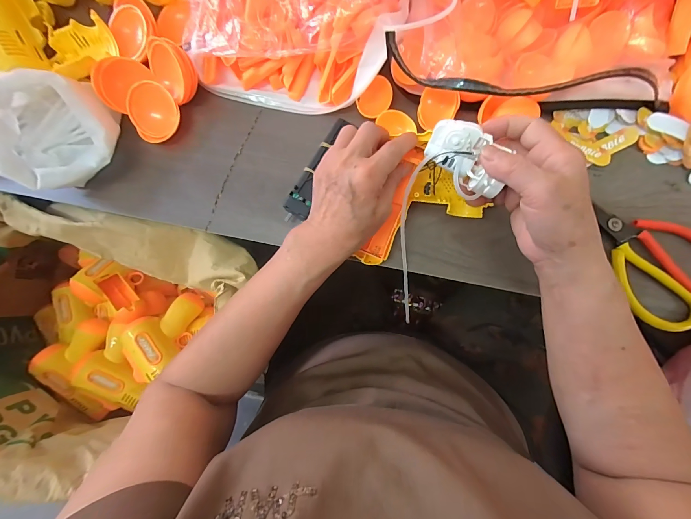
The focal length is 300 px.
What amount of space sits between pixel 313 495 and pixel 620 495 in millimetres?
229

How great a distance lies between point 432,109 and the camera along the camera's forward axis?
0.30 metres

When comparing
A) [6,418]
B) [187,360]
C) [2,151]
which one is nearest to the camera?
[187,360]

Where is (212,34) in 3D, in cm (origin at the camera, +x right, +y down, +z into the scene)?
(-14.0, -23.7, 31.5)

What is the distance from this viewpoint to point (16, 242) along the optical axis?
0.46 m

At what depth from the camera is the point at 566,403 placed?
25.6cm

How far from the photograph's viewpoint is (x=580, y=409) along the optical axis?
0.24 meters

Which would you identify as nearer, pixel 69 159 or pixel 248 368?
pixel 248 368

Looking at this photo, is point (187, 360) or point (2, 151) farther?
point (2, 151)

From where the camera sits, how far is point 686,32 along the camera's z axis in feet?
0.85

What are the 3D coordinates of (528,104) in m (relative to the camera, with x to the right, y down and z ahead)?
(0.175, -0.148, 0.286)

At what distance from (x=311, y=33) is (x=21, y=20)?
335 mm

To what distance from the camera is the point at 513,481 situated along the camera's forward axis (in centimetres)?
18.8

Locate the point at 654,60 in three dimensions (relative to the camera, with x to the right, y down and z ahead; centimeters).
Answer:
(27.2, -17.5, 26.3)

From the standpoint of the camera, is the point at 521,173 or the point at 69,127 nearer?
the point at 521,173

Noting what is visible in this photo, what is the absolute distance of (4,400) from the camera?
1.349ft

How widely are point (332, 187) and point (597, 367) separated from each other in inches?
9.67

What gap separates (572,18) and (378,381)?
1.257 ft

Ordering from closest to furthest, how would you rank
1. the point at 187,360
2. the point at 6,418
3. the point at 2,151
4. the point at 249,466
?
1. the point at 249,466
2. the point at 187,360
3. the point at 2,151
4. the point at 6,418

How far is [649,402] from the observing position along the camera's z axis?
0.711 ft

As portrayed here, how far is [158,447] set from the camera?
20.7cm

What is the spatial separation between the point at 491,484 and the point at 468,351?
0.24 meters

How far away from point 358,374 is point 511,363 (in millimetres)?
232
